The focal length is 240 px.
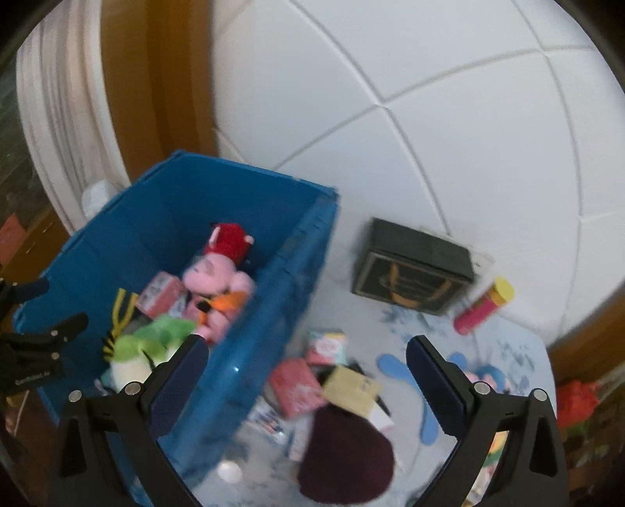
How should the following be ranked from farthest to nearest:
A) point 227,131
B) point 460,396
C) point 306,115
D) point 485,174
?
point 227,131, point 306,115, point 485,174, point 460,396

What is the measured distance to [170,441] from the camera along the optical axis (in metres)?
0.156

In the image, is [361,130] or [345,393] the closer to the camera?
[345,393]

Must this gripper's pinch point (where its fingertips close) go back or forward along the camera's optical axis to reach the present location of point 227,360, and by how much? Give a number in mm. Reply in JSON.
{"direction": "forward", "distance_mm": 93}

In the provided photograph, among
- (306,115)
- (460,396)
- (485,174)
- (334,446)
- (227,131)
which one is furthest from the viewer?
(227,131)

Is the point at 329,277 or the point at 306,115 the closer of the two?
the point at 306,115

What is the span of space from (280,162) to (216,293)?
389 millimetres

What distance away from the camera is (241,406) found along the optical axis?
28.4 cm

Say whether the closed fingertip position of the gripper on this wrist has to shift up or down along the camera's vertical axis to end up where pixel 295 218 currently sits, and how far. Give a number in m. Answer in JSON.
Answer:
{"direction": "up", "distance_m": 0.135}

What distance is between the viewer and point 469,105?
320 mm

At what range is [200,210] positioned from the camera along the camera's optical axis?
584 millimetres

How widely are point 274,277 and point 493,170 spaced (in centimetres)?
52.1

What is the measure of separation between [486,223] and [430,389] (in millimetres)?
594

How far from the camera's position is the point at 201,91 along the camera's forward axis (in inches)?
17.24

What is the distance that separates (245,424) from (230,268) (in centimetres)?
34.0

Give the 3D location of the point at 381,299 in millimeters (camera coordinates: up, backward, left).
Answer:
(-88, -614, -196)

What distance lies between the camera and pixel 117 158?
901 mm

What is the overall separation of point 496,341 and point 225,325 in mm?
766

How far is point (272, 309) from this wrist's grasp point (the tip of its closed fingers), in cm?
15.0

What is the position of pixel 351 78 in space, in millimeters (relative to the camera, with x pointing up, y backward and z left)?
(396, -387, -91)

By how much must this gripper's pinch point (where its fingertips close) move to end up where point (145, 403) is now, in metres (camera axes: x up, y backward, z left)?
(-0.008, 0.074, 0.054)

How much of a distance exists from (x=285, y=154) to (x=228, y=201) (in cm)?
20.5

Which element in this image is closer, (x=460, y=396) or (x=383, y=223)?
(x=460, y=396)

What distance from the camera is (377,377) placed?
496 millimetres

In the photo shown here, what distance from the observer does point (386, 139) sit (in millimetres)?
464

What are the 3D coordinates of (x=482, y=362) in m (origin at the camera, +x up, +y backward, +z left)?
(-0.277, -0.516, -0.501)

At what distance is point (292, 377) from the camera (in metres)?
0.426
